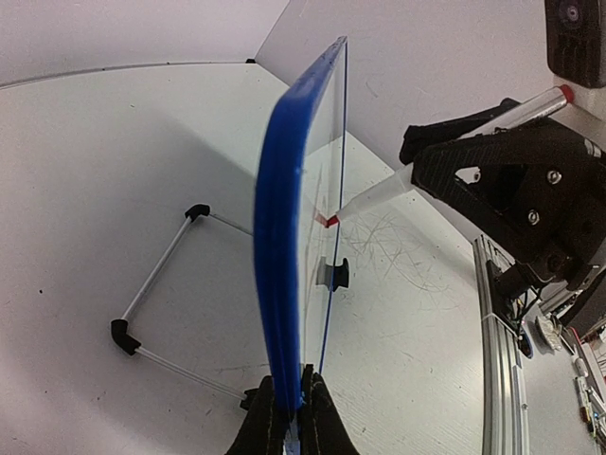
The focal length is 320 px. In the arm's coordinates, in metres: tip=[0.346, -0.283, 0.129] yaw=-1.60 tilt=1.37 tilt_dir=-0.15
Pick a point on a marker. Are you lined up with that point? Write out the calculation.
Marker: at (552, 100)
Spot straight below the gripper: (194, 443)
Error right in the picture ≈ 0.060 m
Error up in the picture ≈ 0.074 m
Picture right, in the arm's axes = (cos(yaw), sin(yaw)) = (cos(-1.60), sin(-1.60)) = (-0.029, -1.000)
Picture up, in the arm's axes = (-sin(yaw), cos(yaw)) = (1.000, -0.029)
Move = error right * picture right + error up * picture up = 0.060 * (-0.029, -1.000) + 0.074 * (1.000, -0.029) = (0.072, -0.062) m
New position = tip + move = (0.346, -0.283) + (0.072, -0.062) = (0.418, -0.345) m
Distance to move = sqrt(0.072^2 + (-0.062)^2) = 0.095 m
Lined up (within 0.02 m)? 0.095 >= 0.02, so no
